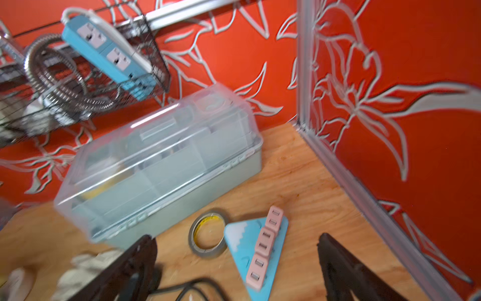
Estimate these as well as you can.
Sideways adjustment for the blue triangular socket seen at (242, 234)?
Answer:
0.012 meters to the right
how far till the fingertips are even with the blue triangular socket seen at (242, 234)
Answer:
Around 0.165 meters
